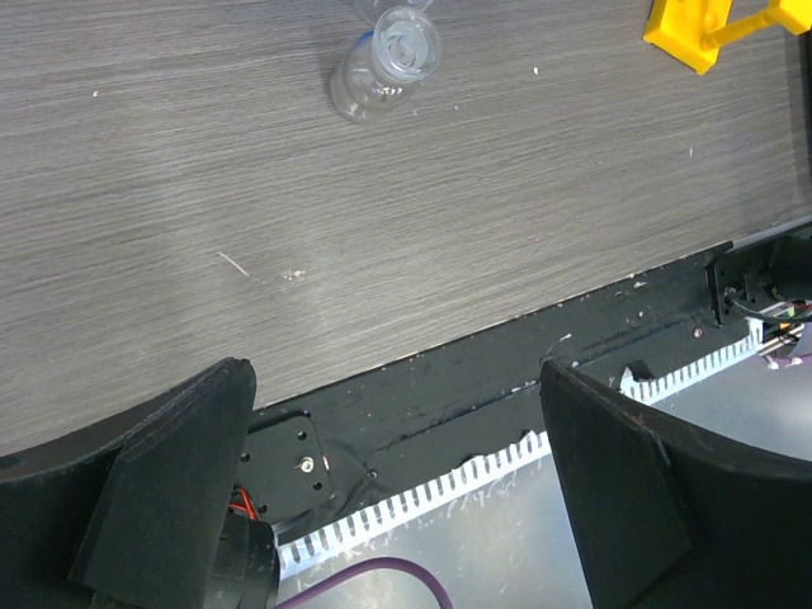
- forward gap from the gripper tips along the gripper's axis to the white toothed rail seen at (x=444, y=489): 63 mm.
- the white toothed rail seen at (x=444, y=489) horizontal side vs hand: Right.
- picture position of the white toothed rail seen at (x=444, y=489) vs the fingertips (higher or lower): Lower.
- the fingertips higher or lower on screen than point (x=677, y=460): Higher.
